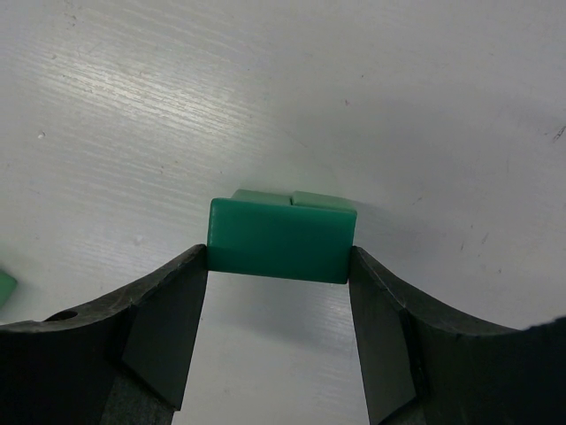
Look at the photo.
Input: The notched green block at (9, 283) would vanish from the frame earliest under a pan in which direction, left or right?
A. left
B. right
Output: B
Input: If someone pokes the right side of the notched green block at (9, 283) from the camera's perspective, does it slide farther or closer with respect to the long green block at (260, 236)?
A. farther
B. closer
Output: A
